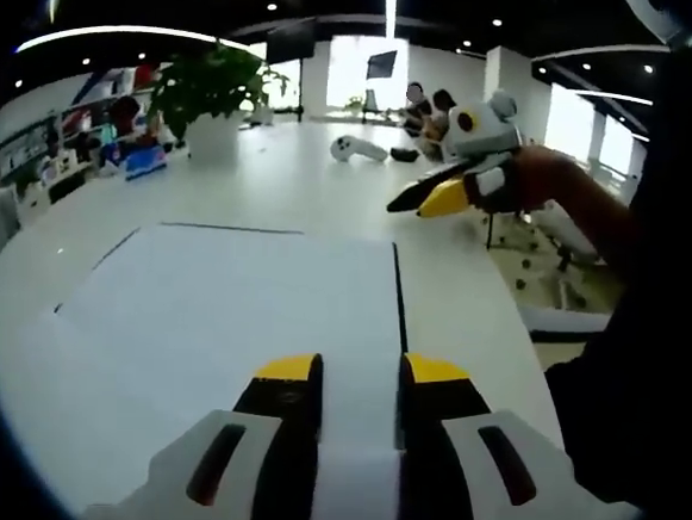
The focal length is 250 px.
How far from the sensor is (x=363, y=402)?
10.9cm

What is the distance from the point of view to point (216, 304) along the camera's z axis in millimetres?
155

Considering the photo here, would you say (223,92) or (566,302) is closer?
(223,92)

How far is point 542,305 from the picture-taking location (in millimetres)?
1160

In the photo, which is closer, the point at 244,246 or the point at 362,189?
the point at 244,246

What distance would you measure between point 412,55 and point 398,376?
216.61 inches

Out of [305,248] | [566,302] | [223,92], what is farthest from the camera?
[566,302]

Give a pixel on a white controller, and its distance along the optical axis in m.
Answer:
[357,147], 0.524 m

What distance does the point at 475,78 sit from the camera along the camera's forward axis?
365.9 centimetres

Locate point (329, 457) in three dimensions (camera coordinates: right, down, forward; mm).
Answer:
(-8, 85, 84)

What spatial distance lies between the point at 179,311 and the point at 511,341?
22.9cm

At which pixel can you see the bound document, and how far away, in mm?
[238,293], 166 mm

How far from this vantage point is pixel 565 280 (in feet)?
4.398

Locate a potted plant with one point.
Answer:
(209,91)

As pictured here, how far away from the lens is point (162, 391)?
95 mm

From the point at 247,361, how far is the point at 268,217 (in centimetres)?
19.2

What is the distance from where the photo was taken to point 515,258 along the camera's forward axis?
5.189 ft

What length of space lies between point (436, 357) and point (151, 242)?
0.289 m

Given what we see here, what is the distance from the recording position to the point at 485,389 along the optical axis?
0.374 ft

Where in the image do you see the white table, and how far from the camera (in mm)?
[310,174], 433 mm

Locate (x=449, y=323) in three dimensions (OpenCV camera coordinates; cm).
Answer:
(7.0, 4.4, 15.7)
